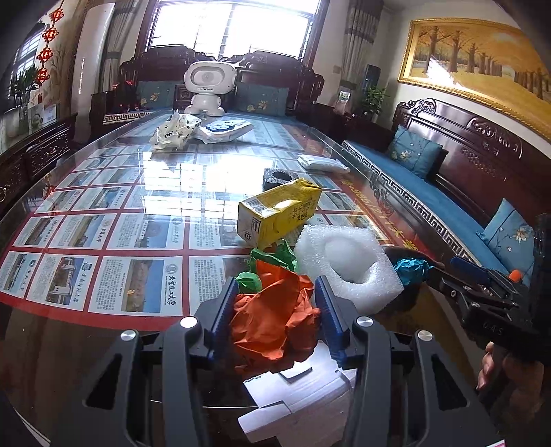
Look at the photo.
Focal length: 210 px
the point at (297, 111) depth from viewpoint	195.9 cm
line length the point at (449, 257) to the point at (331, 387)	39.8 cm
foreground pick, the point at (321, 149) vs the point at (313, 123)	The point at (321, 149)
